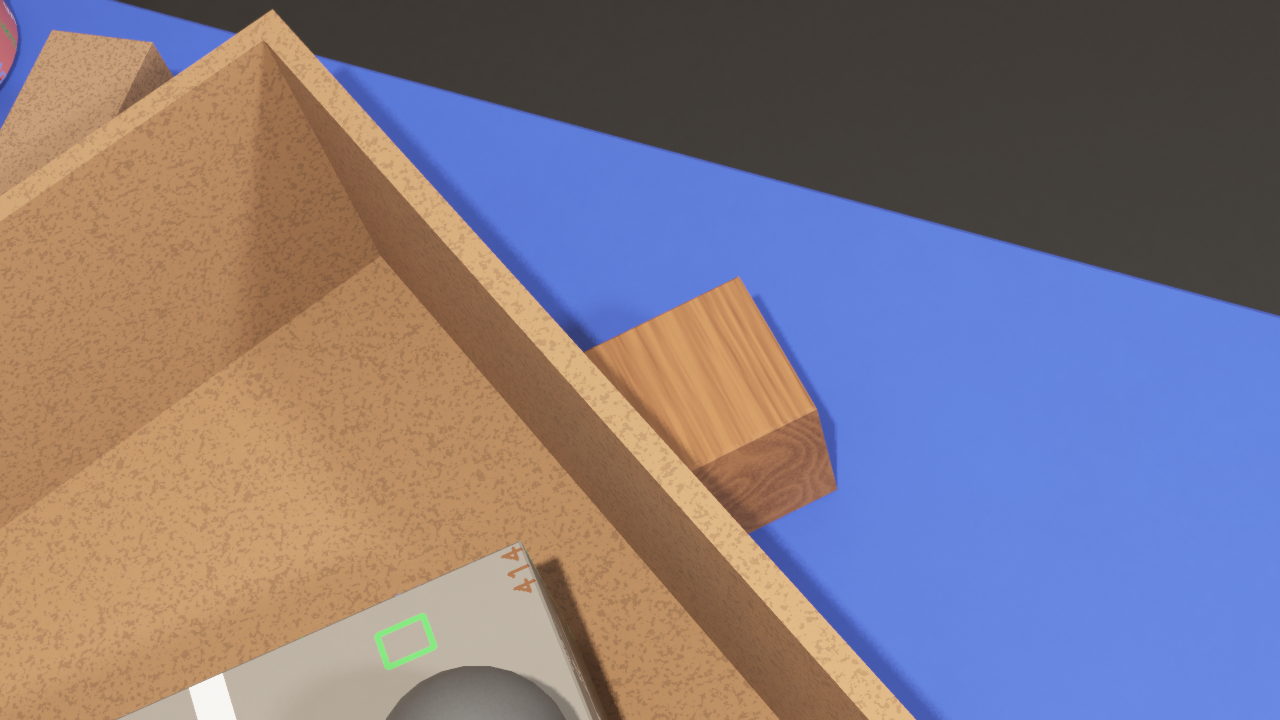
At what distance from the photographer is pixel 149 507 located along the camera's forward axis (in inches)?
27.46

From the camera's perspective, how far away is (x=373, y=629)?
1.905 feet

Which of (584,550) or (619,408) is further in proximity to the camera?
(584,550)

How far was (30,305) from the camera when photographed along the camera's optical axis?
0.646m

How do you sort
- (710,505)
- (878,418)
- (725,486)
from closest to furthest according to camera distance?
(710,505) → (725,486) → (878,418)

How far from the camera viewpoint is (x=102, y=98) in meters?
0.693

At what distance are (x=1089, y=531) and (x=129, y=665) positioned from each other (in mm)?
297

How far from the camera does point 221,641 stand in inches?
26.26

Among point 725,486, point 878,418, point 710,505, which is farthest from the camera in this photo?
point 878,418

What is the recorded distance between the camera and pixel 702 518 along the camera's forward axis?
524 mm

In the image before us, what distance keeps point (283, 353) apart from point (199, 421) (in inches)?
1.40

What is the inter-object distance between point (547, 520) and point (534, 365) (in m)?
0.095

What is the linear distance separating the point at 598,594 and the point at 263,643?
106mm

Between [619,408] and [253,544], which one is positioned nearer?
[619,408]

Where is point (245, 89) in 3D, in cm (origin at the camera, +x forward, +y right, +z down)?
(64.1, -11.8, -8.1)

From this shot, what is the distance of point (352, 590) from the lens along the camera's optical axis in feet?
2.189

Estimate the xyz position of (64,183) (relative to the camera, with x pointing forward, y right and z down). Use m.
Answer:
(0.622, -0.167, -0.051)

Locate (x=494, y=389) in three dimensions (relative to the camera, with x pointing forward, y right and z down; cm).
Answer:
(69.5, -4.7, 1.0)

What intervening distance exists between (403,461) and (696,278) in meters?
0.113

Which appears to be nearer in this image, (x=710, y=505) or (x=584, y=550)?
(x=710, y=505)

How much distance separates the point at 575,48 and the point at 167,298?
96.5 cm

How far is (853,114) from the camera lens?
60.43 inches

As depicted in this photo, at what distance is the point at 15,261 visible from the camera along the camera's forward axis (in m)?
0.630
